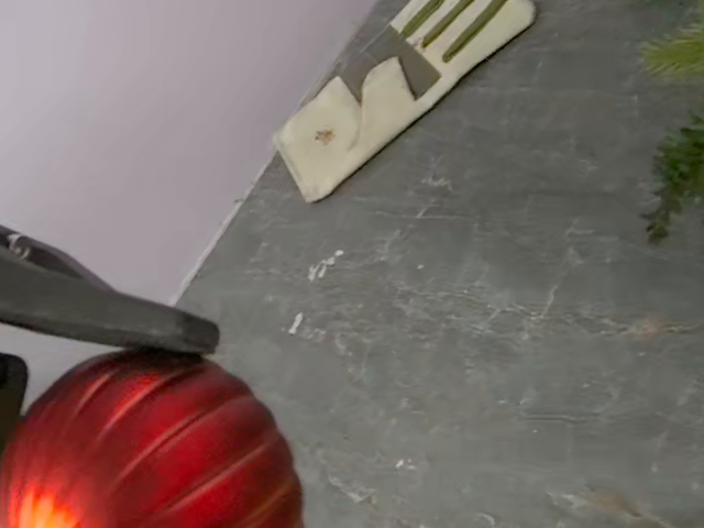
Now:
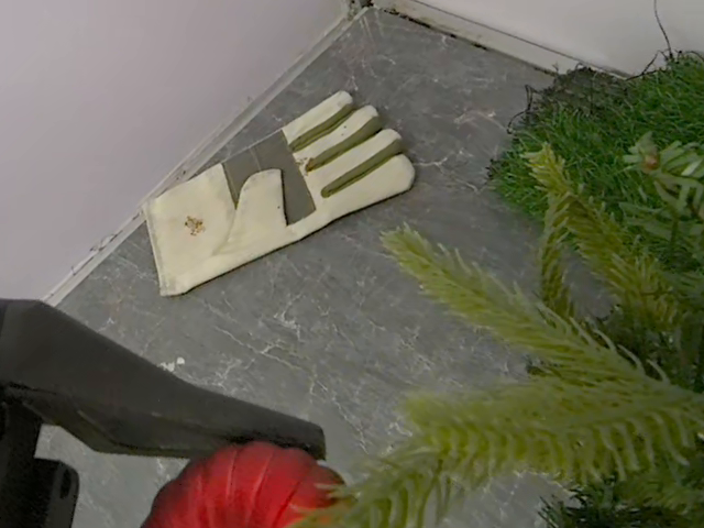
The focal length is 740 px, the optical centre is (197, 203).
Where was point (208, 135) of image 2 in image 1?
[323, 64]
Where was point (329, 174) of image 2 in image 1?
[446, 40]
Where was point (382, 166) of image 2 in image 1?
[499, 12]
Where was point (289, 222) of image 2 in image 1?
[417, 97]
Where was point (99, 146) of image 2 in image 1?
[217, 91]
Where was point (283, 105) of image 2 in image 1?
[386, 5]
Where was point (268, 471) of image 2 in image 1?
moved
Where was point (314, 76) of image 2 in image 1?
out of view
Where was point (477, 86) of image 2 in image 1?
out of view
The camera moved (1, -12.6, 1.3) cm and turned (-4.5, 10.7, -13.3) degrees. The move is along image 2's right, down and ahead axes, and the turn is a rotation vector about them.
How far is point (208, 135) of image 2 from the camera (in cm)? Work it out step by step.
In image 1: (323, 64)
Lens distortion: small, but non-square pixels can throw off triangulation
Depth ≈ 81.6 cm
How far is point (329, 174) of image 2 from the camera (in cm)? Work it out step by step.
In image 1: (446, 40)
Lens distortion: small, but non-square pixels can throw off triangulation
Depth ≈ 69.4 cm
